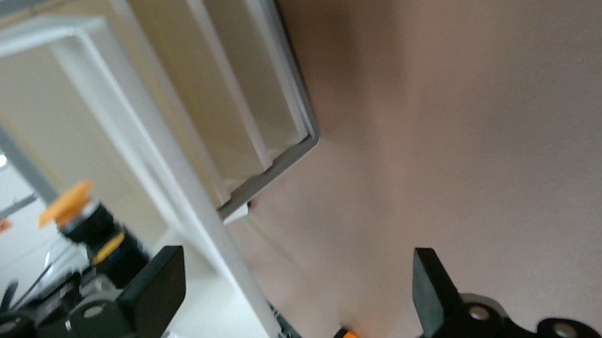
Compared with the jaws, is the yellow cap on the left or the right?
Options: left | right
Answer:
left
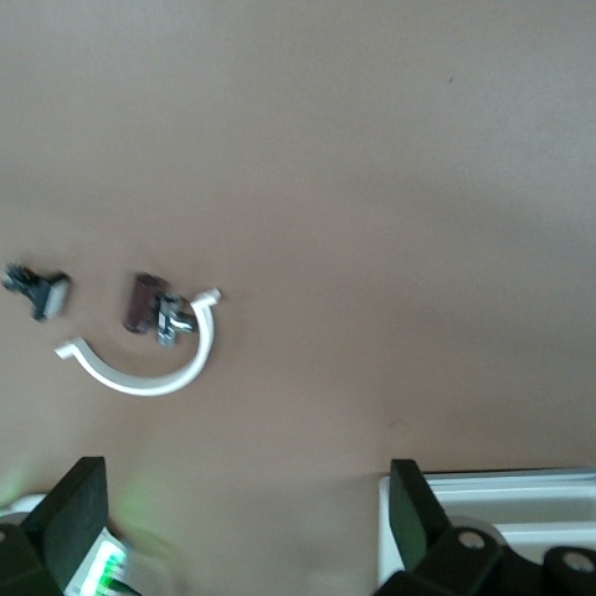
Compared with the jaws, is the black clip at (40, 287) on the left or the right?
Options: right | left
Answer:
left
